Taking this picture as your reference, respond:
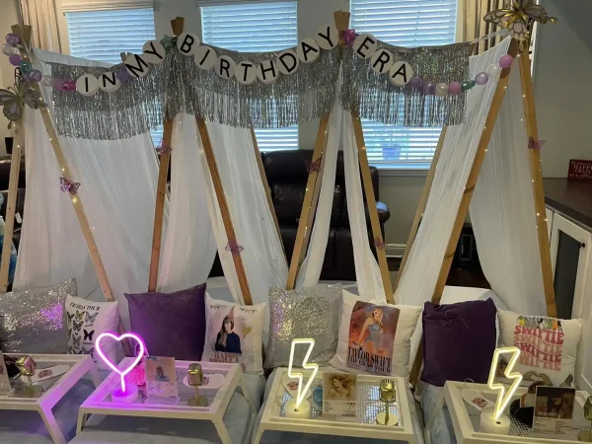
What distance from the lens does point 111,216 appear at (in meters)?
2.48

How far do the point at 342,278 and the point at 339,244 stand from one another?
0.29 m

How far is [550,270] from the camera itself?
6.45 ft

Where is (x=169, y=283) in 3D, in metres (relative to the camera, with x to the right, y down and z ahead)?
(-0.66, 0.32, 2.34)

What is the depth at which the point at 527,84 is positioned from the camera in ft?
6.09

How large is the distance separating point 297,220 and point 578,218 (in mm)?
2242

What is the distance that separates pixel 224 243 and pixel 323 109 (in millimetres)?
810

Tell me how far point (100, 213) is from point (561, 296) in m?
2.53

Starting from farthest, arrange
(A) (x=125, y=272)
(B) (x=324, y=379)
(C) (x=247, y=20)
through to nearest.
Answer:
(C) (x=247, y=20) → (A) (x=125, y=272) → (B) (x=324, y=379)

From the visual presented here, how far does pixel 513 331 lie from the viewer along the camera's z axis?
6.31ft

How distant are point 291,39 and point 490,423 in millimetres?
3731

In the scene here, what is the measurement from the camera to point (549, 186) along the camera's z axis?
3018 millimetres

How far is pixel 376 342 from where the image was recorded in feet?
6.53

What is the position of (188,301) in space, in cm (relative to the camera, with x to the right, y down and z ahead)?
(-52, 38, 219)

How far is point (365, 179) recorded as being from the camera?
2043mm

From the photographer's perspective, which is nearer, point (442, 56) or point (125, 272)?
point (442, 56)

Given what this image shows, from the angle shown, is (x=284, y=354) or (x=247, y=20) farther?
(x=247, y=20)

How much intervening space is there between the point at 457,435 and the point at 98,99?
6.53ft

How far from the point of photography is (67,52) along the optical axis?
465cm

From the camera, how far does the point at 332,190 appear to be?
217 centimetres

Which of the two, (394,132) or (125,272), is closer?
(125,272)

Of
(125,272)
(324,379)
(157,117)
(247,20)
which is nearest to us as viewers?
(324,379)

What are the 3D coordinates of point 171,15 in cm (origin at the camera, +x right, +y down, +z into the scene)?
(-120, -199, 435)
